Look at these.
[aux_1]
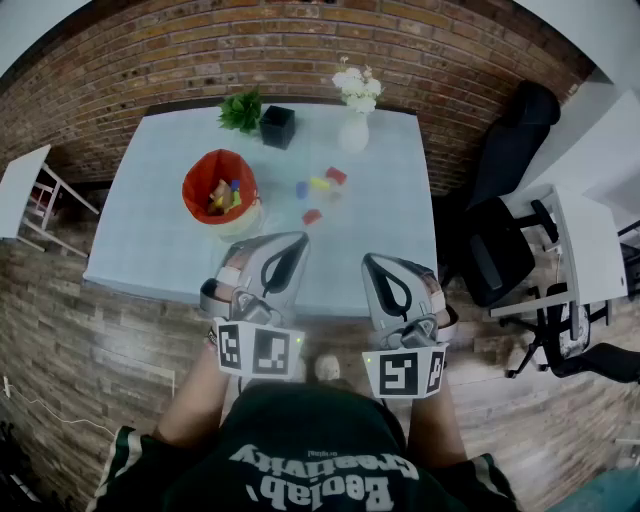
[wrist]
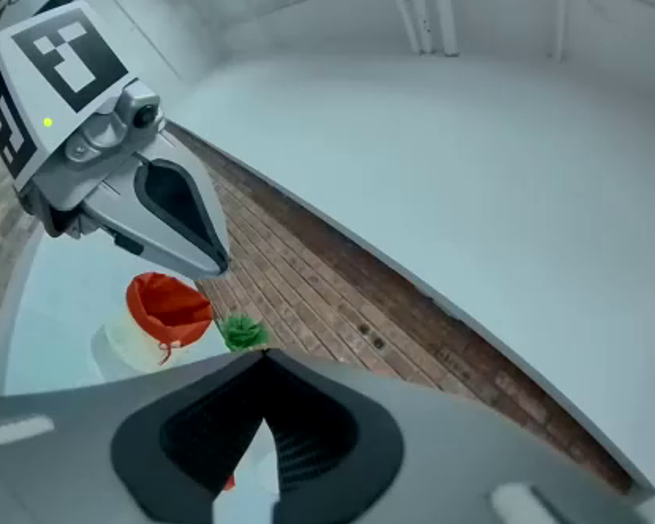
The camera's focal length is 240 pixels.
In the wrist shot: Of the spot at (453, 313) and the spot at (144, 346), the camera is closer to the spot at (144, 346).
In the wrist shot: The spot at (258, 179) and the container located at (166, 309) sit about 115.3cm from each other.
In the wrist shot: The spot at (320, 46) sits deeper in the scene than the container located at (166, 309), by 139.7cm.
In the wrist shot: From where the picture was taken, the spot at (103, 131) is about 8.2cm away.
